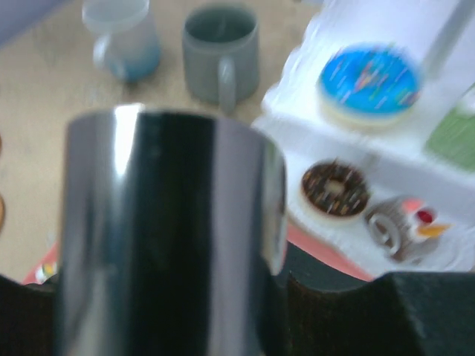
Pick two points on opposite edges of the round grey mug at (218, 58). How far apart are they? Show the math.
Actual size ≈ 8.8 cm
Endpoints: (184, 59), (258, 57)
Size in pixels = √((258 − 184)² + (59 − 57)²) = 74 px
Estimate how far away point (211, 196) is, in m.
0.067
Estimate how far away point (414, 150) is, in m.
0.212
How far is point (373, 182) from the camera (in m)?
0.344
